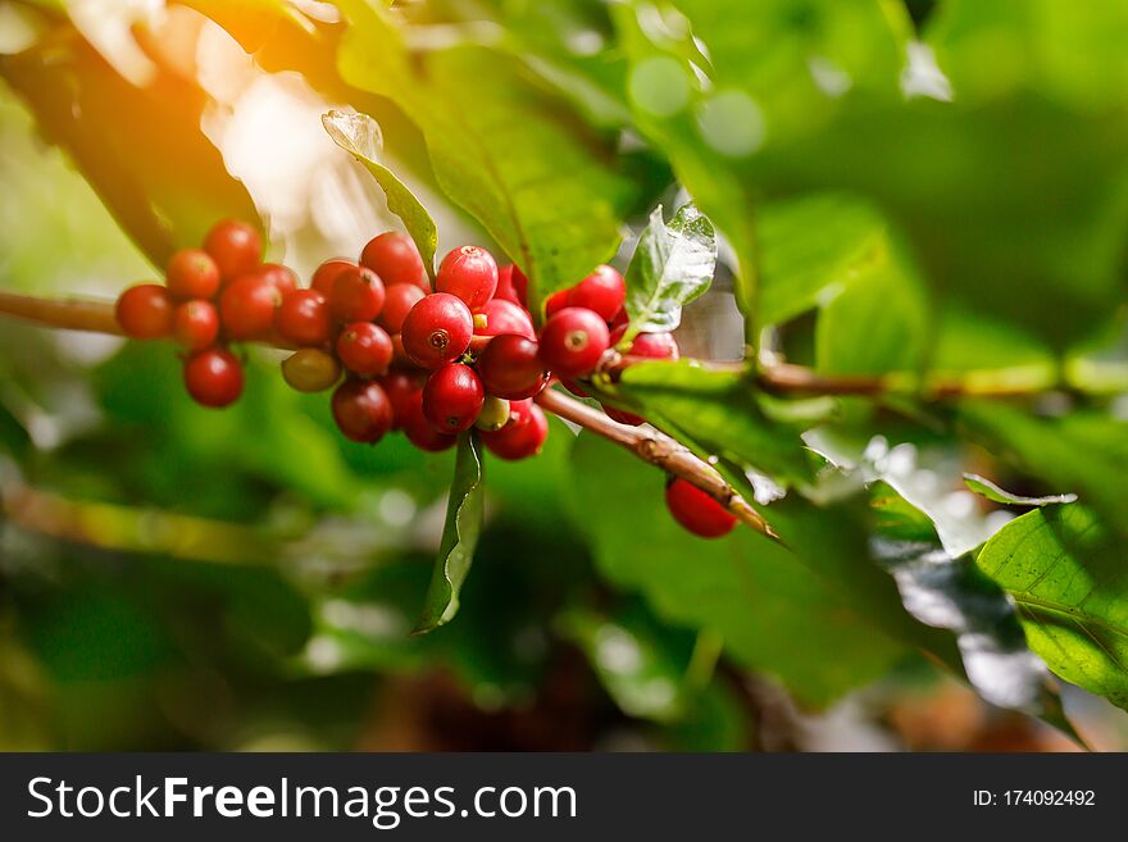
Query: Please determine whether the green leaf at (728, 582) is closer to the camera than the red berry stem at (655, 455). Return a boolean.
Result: False
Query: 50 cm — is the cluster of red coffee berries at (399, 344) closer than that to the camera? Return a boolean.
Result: True
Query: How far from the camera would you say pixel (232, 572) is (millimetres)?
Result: 458 mm.
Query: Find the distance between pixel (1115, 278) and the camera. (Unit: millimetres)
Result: 211 mm.
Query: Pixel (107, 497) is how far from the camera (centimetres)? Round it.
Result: 46 cm.
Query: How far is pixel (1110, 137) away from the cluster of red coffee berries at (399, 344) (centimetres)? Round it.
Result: 14 cm.
